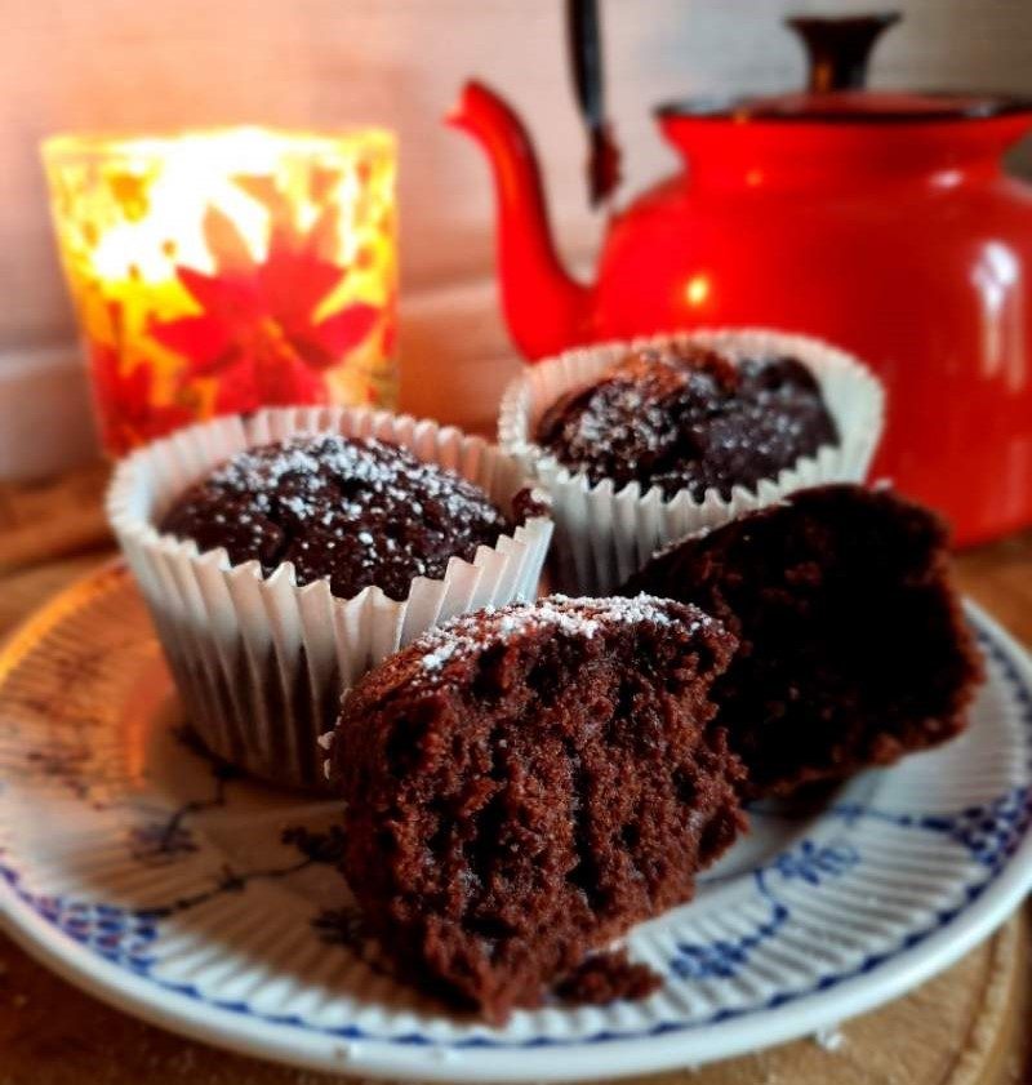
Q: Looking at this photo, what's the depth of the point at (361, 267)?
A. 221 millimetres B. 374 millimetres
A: B
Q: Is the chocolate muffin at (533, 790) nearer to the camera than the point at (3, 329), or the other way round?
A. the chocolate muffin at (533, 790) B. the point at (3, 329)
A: A
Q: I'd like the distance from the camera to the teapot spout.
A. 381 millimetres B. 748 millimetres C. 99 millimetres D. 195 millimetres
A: A
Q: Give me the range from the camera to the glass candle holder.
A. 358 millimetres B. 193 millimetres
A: A
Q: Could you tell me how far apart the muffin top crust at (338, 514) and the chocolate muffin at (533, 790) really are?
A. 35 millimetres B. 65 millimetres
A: B
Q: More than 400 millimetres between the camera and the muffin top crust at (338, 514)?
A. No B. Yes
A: A
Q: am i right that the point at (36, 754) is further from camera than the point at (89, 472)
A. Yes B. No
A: B
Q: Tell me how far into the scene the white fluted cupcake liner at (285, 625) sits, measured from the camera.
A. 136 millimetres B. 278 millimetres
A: B
